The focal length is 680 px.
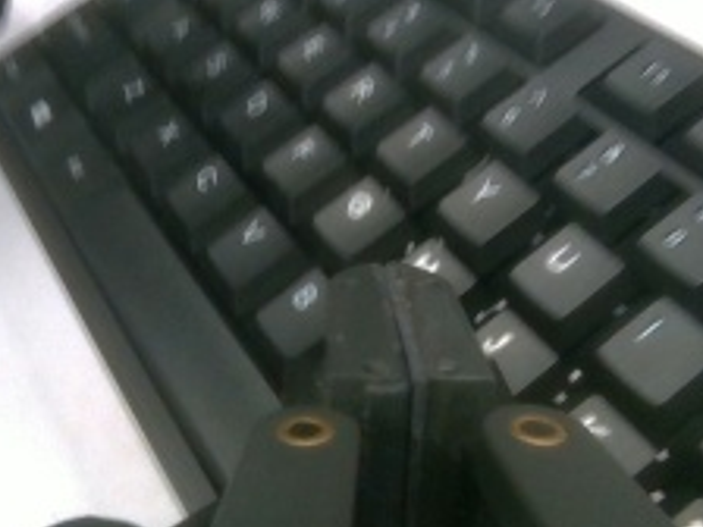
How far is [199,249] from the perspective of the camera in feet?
0.441

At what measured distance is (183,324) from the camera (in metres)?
0.126

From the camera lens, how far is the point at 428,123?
0.135 metres

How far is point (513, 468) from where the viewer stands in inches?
2.49

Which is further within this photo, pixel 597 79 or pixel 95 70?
pixel 95 70

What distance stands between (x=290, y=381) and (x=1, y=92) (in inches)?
4.72

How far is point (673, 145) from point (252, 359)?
8.4cm

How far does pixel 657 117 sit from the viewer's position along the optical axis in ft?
0.410

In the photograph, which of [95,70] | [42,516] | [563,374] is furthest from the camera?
[95,70]

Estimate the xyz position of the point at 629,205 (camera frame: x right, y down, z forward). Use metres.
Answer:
(0.047, -0.010, 0.118)

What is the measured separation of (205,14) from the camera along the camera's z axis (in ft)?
0.571

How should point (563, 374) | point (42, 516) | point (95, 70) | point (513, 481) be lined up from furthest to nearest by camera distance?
point (95, 70)
point (42, 516)
point (563, 374)
point (513, 481)

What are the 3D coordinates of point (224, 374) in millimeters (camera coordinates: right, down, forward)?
(-23, 20, 119)

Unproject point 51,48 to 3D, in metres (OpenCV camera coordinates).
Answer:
(-0.080, -0.057, 0.178)

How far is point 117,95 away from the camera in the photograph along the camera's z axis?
16.1 centimetres

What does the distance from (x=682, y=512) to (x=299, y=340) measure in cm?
6.1

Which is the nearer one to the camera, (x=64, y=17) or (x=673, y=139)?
(x=673, y=139)

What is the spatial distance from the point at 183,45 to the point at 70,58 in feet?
0.108

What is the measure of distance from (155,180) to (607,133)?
0.296 ft

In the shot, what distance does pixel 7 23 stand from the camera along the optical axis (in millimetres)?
219

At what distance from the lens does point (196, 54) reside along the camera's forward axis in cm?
16.3

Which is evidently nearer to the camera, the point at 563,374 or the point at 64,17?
the point at 563,374
